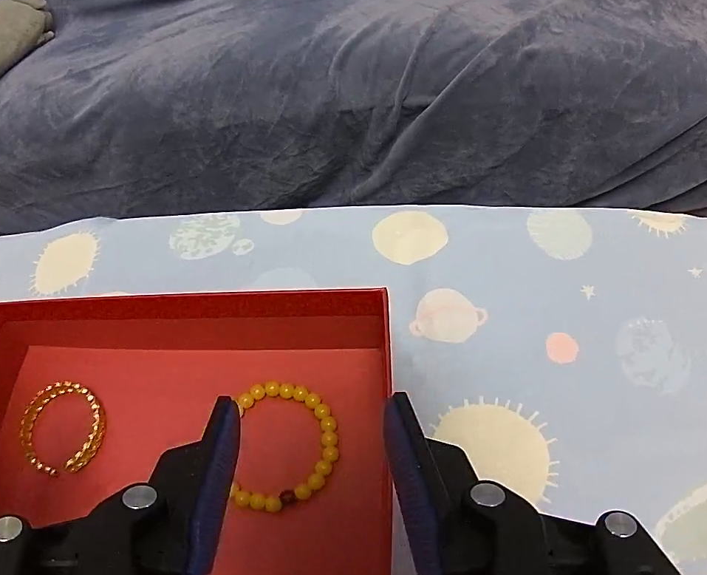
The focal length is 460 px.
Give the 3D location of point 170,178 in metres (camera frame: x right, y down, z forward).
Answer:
(-0.309, -0.188, 0.721)

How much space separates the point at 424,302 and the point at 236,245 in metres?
0.126

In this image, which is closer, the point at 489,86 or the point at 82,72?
the point at 489,86

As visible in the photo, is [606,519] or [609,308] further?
[609,308]

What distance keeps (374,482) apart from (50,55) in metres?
1.062

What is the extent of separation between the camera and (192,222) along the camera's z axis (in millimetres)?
308

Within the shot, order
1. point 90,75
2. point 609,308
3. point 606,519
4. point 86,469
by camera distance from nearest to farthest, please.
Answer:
1. point 606,519
2. point 86,469
3. point 609,308
4. point 90,75

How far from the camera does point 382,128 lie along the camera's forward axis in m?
0.662

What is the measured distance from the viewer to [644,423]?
196 millimetres

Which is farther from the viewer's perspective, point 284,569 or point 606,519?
point 284,569

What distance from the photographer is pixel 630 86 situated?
0.583 meters

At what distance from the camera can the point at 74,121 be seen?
64.1 centimetres

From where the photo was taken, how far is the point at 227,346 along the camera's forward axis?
9.28 inches

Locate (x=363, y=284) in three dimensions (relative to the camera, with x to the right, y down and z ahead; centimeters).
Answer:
(0.6, -0.2, 26.4)

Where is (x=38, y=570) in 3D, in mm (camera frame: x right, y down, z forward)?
(-55, 51, 56)

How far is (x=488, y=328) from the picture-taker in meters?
0.239

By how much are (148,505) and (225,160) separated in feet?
2.282

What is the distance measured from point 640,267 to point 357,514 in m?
0.227

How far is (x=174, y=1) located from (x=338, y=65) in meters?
0.549

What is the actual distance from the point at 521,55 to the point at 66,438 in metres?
0.709

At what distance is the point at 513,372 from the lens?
0.730 ft

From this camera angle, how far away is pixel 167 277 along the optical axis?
279mm

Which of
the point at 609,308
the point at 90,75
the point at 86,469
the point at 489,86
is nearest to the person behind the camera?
the point at 86,469
